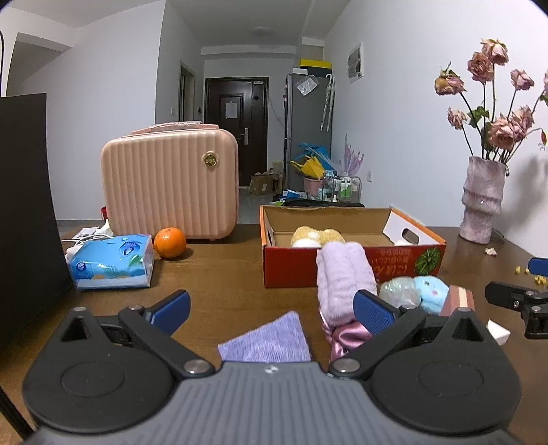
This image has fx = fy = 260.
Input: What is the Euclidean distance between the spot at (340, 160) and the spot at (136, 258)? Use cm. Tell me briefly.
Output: Best guess: 258.0 cm.
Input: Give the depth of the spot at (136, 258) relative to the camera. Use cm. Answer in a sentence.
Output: I'd say 35.0 cm.
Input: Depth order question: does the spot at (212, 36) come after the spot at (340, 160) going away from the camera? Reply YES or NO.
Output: YES
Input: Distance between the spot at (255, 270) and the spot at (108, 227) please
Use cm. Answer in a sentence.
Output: They're about 37.4 cm apart.
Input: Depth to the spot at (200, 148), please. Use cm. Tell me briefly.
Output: Maybe 46.4 cm.
